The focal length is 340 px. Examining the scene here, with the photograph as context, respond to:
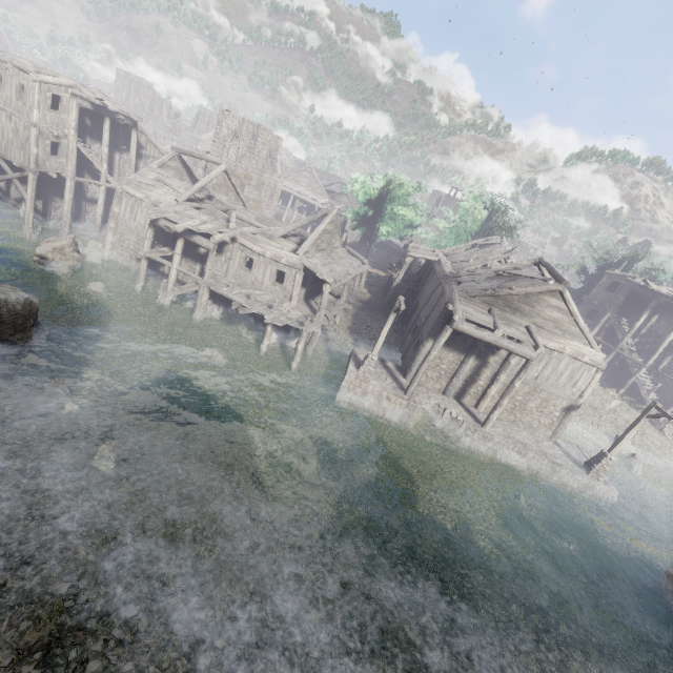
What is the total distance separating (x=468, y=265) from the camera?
25.0 m

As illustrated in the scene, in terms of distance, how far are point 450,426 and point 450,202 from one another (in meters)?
59.8

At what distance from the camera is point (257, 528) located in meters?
10.4

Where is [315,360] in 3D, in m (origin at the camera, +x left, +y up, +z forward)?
(1.31, -1.51, 21.45)

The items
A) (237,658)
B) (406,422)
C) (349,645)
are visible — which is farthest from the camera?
(406,422)

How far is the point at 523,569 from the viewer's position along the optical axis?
1264cm

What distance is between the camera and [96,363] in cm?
1480

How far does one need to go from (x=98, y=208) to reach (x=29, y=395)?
2134cm

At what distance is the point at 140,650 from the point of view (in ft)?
22.7

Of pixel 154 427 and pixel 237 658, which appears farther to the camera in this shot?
pixel 154 427

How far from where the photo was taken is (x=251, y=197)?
3678cm

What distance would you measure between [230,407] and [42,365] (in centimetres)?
757

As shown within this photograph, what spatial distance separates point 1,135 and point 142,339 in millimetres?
19350

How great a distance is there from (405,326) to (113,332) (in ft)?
65.2

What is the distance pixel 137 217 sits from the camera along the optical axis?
23531mm

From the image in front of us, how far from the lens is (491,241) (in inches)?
1128

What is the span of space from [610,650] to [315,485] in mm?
10817

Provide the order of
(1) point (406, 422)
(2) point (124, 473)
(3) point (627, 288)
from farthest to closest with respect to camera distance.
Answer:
(3) point (627, 288), (1) point (406, 422), (2) point (124, 473)

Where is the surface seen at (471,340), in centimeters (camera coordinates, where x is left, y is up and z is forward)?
(-777, -21, 1934)

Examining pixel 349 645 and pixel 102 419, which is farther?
pixel 102 419

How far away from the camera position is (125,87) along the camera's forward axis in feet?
185

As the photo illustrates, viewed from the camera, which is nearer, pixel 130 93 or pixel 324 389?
pixel 324 389

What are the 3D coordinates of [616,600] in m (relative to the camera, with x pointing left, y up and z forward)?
(-10.68, -10.08, 12.82)
